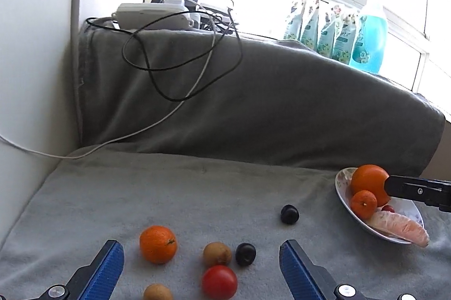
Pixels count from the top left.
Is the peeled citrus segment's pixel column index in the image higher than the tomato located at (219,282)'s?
Yes.
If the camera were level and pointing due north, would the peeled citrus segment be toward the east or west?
East.
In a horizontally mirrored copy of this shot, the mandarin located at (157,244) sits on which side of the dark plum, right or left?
Right.
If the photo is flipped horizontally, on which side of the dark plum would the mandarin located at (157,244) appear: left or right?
Right.
